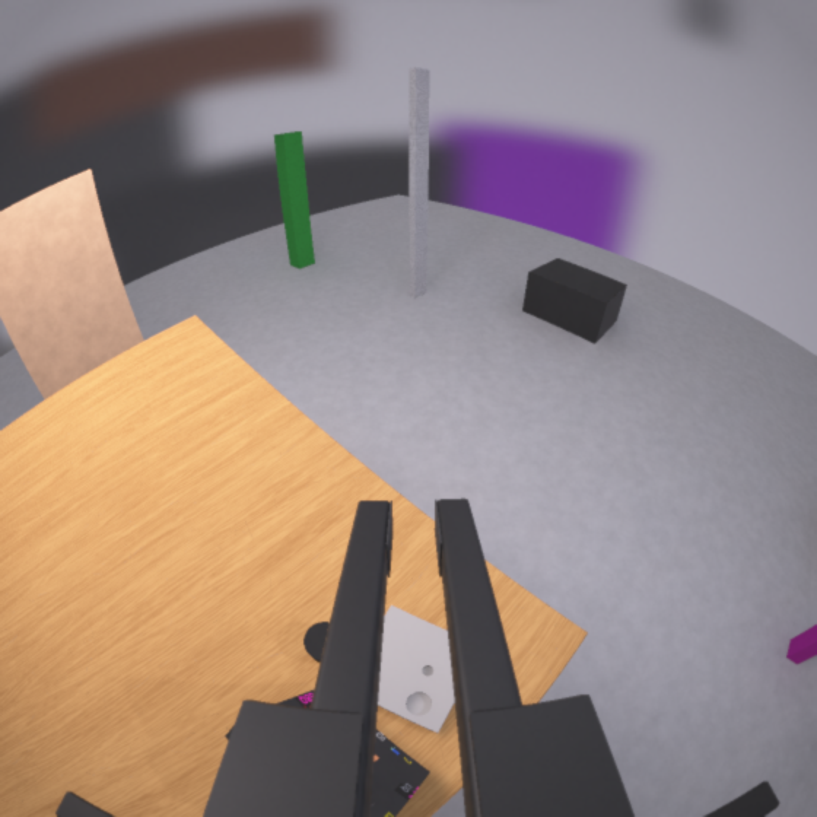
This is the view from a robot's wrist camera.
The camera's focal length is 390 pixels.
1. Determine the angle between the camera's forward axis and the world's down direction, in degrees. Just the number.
48
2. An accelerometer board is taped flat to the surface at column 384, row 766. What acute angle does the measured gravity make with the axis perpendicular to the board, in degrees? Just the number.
59
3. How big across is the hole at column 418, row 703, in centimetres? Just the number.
2
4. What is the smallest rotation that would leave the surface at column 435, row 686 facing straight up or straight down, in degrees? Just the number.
1
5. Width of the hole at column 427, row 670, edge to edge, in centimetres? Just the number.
1
